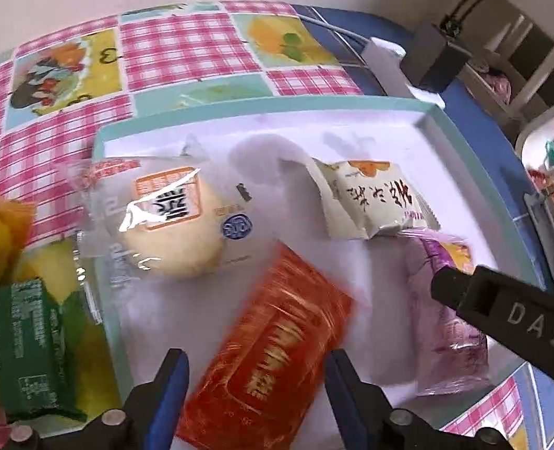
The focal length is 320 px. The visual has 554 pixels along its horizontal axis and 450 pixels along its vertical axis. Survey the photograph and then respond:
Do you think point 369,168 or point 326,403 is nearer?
point 326,403

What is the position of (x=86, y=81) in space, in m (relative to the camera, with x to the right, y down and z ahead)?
(-0.169, -0.140, 0.237)

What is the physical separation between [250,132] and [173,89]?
0.084m

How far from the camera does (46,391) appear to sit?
0.105 meters

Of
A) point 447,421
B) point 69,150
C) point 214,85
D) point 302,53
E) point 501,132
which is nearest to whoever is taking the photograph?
point 447,421

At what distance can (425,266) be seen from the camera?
0.171 metres

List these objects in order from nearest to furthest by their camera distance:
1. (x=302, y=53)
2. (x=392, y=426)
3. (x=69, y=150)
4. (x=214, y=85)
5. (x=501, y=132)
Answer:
1. (x=392, y=426)
2. (x=69, y=150)
3. (x=214, y=85)
4. (x=302, y=53)
5. (x=501, y=132)

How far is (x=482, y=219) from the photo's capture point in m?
0.241

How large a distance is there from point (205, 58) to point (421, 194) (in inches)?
9.12

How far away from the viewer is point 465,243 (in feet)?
0.618

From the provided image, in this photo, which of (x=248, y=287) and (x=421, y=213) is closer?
(x=248, y=287)

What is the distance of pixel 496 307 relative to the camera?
0.258 ft

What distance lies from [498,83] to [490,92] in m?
0.152

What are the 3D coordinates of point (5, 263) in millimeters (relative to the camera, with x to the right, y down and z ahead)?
(-161, 16, 140)

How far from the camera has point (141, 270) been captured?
0.441ft

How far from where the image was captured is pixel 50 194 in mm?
180

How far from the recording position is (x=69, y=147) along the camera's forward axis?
0.201m

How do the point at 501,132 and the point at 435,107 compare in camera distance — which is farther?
the point at 501,132

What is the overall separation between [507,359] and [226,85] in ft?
1.047

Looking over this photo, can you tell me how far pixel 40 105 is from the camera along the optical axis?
0.711 ft

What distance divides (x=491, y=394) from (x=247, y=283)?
199mm

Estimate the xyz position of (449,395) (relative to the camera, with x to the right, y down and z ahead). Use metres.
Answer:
(0.112, 0.101, 0.159)

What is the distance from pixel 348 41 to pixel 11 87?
38.7 cm
